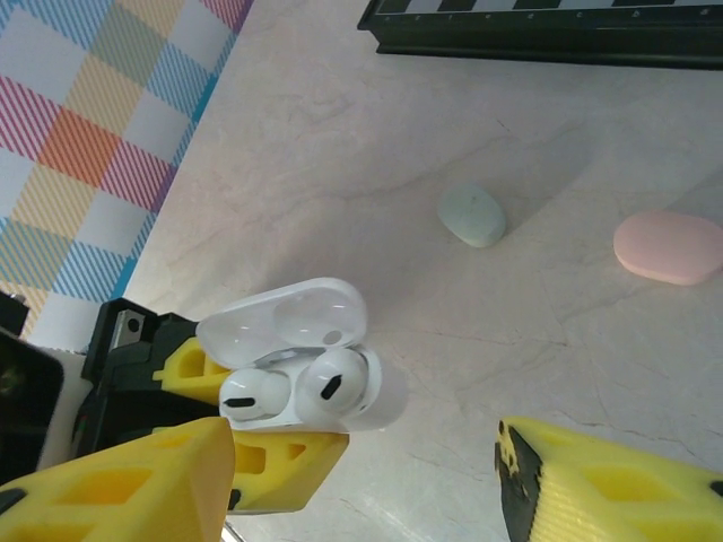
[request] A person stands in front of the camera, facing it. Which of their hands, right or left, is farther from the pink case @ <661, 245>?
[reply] right
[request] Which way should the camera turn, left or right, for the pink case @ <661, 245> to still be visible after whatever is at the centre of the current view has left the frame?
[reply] right
